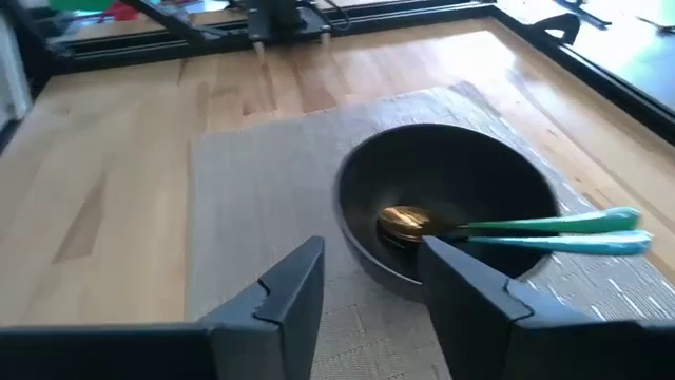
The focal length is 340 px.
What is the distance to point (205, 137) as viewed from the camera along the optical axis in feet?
1.293

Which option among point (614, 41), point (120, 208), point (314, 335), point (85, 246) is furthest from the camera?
point (614, 41)

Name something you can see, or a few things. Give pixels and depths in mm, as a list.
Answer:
- green spoon [548, 223]: 207 mm
- blue fork [591, 245]: 178 mm

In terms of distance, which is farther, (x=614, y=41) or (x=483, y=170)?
(x=614, y=41)

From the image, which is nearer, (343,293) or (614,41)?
(343,293)

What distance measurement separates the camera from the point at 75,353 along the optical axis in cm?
3.4

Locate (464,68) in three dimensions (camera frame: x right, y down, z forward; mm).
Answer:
(173, -176, 488)

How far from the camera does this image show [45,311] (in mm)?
257

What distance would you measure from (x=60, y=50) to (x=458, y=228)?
1.968 feet

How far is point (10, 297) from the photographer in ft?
0.871

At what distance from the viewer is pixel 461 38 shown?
553 mm

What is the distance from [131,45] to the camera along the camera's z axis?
0.531m

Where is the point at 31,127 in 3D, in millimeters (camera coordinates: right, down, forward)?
(-387, -78, 416)

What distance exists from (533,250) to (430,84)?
1.029ft

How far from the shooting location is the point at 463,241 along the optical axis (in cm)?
24.1

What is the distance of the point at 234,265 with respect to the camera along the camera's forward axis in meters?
0.280

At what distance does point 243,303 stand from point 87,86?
56.9 cm

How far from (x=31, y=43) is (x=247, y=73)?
0.957 feet
